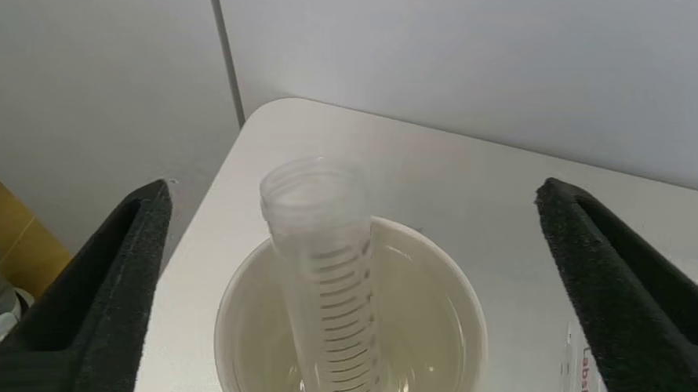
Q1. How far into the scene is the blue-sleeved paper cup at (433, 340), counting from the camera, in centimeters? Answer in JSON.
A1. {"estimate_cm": 16.1}

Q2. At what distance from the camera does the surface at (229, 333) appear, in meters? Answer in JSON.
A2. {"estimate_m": 0.157}

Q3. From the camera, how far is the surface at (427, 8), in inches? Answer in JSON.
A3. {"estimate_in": 10.2}

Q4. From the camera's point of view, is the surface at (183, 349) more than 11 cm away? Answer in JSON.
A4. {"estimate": true}

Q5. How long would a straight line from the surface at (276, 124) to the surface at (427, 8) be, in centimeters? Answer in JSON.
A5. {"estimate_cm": 11.9}

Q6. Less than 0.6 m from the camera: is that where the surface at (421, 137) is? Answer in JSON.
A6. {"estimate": true}

